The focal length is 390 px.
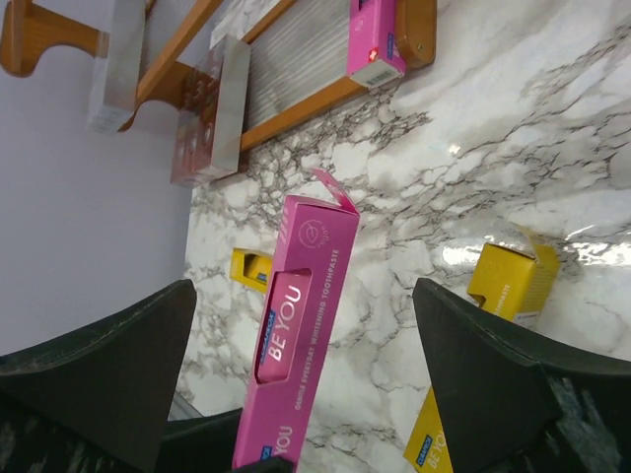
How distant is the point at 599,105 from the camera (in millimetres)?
226

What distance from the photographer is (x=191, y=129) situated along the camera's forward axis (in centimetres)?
60.4

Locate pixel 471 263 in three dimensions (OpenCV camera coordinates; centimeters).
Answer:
(11.1, 1.8, 27.8)

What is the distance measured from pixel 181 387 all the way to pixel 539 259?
646mm

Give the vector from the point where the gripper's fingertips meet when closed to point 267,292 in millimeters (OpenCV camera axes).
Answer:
(-21, 9, 60)

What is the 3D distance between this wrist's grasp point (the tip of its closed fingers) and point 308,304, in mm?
43

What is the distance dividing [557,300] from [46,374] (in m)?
0.253

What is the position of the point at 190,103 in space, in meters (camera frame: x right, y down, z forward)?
(-0.207, -0.219, 0.627)

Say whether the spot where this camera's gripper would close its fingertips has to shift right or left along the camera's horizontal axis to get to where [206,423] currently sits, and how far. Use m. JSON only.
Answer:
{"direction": "left", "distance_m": 0.062}

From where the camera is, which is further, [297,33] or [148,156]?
[148,156]

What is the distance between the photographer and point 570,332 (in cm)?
22.4

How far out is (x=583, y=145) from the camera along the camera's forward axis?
0.755ft

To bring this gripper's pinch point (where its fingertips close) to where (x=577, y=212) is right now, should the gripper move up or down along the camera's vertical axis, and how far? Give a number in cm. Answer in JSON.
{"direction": "up", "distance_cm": 3.5}

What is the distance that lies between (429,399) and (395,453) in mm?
90

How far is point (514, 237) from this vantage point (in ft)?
0.841

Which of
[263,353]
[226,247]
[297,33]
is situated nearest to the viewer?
[263,353]

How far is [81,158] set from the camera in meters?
0.665

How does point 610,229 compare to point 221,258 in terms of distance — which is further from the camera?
point 221,258

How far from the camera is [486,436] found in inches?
3.43

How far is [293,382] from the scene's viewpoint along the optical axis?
0.198m

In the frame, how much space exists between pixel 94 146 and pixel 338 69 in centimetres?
48.9

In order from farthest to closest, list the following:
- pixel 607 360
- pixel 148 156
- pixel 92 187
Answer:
1. pixel 148 156
2. pixel 92 187
3. pixel 607 360

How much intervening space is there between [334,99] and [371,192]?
10.6 centimetres

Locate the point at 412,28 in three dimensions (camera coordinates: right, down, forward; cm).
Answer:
(7.6, -16.9, 30.7)

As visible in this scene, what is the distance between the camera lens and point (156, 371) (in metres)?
0.115

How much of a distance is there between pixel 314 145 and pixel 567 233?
288mm

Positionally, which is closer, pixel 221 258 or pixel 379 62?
pixel 379 62
